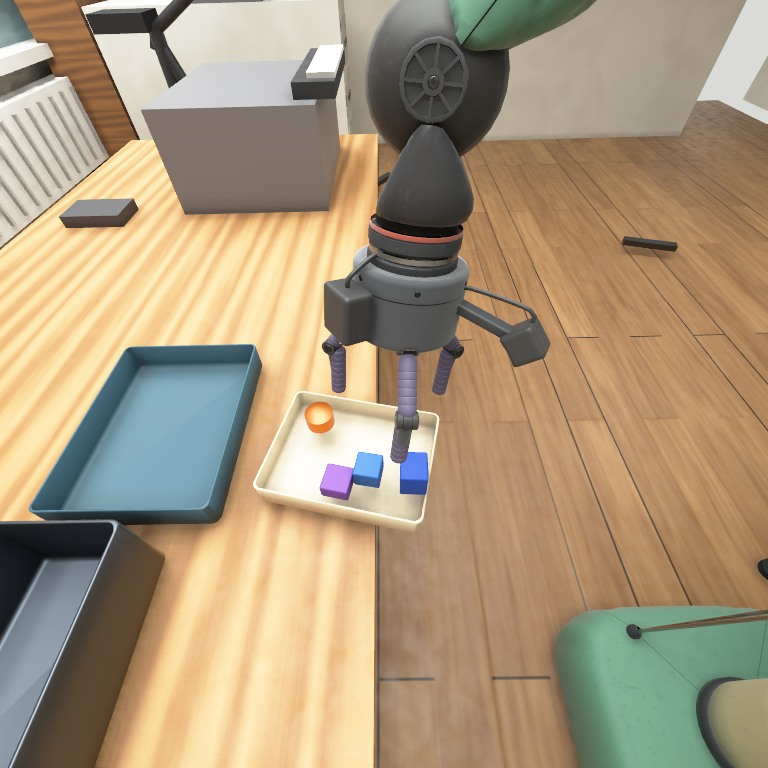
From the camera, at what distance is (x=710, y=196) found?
2.563 m

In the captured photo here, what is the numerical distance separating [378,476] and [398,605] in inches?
31.55

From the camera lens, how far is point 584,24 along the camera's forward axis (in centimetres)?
276.6

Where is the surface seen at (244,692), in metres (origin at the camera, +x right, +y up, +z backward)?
(-0.127, -0.281, -0.349)

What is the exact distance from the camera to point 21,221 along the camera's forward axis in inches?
82.21

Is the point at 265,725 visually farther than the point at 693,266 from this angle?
No

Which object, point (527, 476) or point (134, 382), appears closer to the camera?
point (134, 382)

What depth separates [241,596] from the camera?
400 millimetres

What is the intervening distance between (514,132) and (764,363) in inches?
106.85

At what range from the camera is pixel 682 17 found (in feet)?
8.998

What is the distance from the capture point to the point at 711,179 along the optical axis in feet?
8.963

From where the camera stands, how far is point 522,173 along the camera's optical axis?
286.6cm

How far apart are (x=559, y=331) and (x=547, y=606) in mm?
1150

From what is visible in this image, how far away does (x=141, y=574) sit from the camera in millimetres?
380

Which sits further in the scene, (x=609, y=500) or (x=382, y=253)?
(x=609, y=500)

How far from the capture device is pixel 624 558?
3.635 ft

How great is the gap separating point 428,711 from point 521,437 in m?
0.845

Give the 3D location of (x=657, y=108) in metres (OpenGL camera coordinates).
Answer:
(2.255, 2.271, -3.159)

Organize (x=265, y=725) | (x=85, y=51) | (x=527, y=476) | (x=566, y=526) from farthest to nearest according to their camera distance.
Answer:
(x=85, y=51) → (x=527, y=476) → (x=566, y=526) → (x=265, y=725)

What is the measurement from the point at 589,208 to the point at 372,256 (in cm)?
281.7

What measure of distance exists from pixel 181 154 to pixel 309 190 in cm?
28.4

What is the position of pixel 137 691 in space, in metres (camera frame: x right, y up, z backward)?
(-0.226, -0.282, -0.351)

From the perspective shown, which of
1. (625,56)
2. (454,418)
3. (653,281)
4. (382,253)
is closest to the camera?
(382,253)
